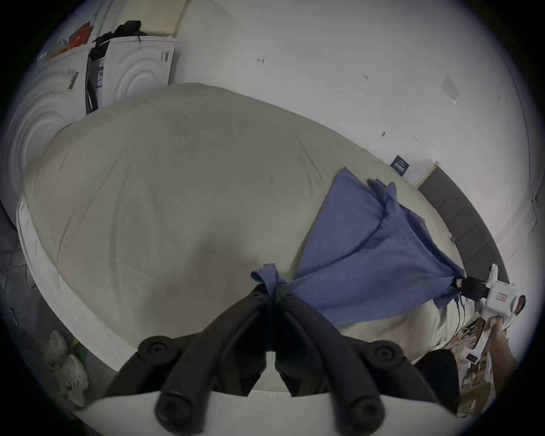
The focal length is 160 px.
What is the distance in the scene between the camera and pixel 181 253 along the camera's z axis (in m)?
0.148

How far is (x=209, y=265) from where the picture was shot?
15.3 cm

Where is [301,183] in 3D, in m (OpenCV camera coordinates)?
(0.054, -0.067, 0.297)

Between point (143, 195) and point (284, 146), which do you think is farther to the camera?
point (284, 146)

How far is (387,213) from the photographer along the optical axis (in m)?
0.334

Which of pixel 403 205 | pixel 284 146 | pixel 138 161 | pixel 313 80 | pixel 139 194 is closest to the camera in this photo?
pixel 139 194

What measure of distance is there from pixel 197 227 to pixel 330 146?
0.580m

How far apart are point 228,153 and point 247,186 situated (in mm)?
93

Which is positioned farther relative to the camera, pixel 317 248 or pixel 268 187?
pixel 268 187

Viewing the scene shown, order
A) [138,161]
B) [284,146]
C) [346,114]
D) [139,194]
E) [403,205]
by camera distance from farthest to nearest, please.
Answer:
[346,114]
[403,205]
[284,146]
[138,161]
[139,194]

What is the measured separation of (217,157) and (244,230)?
154 millimetres

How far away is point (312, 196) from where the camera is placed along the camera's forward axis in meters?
0.281

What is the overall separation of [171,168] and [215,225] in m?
0.127

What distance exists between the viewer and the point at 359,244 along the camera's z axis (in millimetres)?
255

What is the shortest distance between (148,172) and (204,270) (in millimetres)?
175

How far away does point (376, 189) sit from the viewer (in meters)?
0.398

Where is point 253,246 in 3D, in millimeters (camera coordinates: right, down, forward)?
(-22, 32, 185)

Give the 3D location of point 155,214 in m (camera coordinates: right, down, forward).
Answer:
(-0.140, -0.005, 0.158)

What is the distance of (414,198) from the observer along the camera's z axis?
0.697 meters

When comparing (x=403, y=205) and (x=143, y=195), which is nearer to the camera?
(x=143, y=195)

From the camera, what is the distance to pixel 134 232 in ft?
0.448

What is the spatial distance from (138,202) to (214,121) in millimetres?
318

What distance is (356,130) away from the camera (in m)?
0.922
